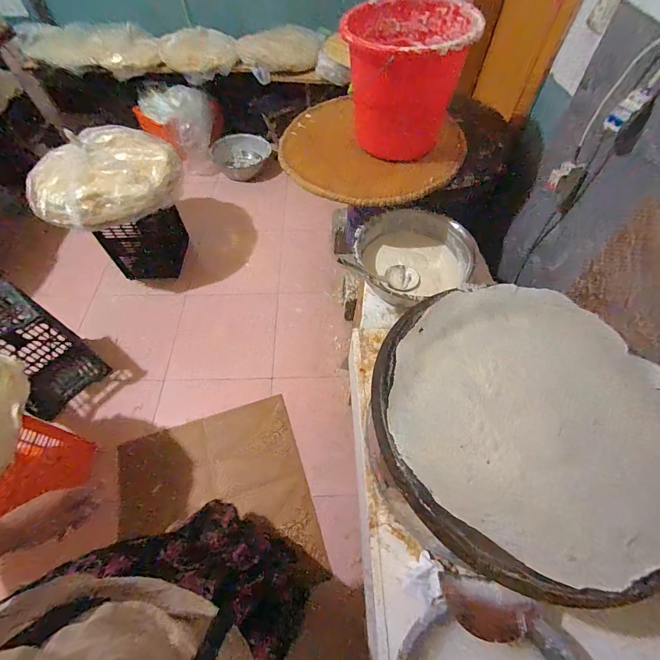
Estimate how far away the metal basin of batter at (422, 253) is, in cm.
109.3
